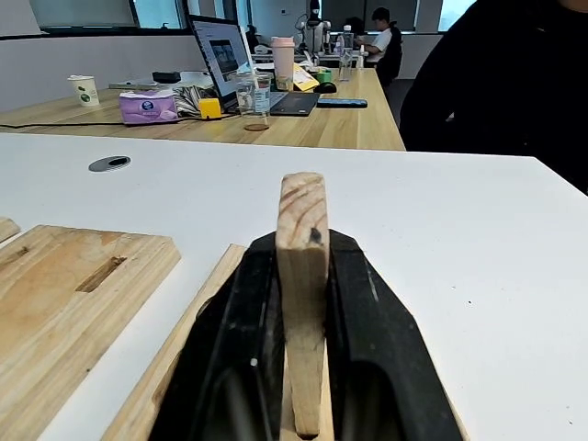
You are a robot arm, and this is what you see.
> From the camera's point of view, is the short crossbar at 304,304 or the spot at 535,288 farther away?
spot at 535,288
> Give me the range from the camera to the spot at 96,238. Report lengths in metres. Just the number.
0.243
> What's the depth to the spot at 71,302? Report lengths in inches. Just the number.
7.5
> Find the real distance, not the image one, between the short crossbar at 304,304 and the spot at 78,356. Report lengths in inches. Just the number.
6.7
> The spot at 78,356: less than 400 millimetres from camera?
Yep
